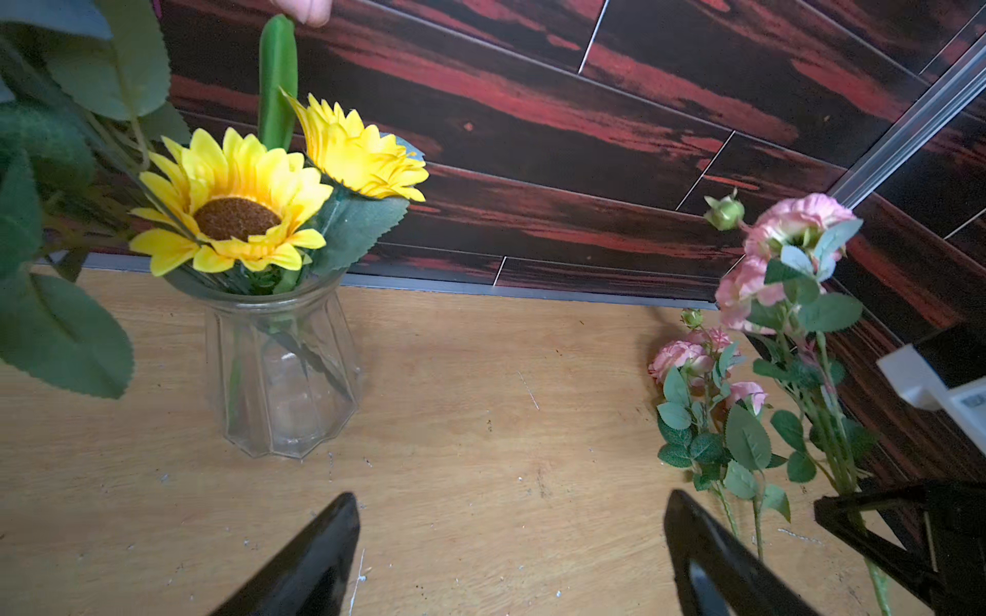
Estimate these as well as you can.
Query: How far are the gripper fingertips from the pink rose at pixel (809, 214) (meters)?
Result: 0.304m.
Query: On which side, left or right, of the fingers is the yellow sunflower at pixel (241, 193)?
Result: Left.
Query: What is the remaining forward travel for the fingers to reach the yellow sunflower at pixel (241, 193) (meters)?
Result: 0.109m.
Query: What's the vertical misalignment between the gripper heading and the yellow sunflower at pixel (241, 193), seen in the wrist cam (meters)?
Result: 0.061m up.
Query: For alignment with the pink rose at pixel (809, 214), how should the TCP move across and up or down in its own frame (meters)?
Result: 0.228m right, 0.032m up.
